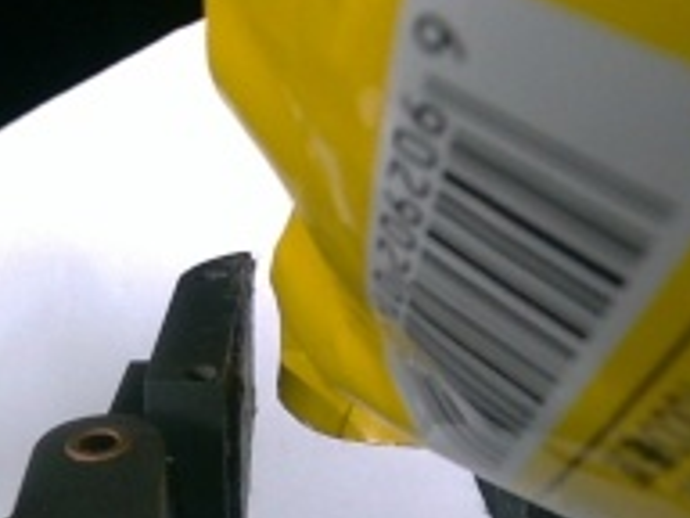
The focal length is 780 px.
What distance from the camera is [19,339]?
0.944 feet

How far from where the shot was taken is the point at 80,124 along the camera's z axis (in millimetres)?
367

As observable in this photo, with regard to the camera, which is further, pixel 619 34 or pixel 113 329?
pixel 113 329

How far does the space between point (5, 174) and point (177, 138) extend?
0.09 meters

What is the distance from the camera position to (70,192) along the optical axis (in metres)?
0.34

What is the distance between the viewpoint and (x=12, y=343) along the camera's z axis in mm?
287

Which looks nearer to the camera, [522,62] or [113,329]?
[522,62]

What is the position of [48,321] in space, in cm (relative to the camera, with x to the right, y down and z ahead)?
(-11.3, 2.4, 29.0)

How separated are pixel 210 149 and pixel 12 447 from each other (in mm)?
146

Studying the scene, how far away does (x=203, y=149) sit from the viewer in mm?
335

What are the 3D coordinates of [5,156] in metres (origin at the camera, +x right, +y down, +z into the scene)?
(-0.163, -0.049, 0.366)

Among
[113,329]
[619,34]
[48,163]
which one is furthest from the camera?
[48,163]

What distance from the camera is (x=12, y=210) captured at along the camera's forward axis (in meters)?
0.34

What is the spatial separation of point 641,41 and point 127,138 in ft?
1.10

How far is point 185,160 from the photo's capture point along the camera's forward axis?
33.3 centimetres

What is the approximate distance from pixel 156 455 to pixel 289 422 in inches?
6.74

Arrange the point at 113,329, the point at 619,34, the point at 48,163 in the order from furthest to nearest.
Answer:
the point at 48,163 → the point at 113,329 → the point at 619,34

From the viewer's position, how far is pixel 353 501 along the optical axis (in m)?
0.22

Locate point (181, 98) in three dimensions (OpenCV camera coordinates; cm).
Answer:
(-7.7, -7.5, 36.3)

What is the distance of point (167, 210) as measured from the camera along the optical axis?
31.5 centimetres

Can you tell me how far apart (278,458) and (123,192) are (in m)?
0.15

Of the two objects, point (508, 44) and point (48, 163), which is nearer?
point (508, 44)

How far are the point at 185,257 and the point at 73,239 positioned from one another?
56 mm
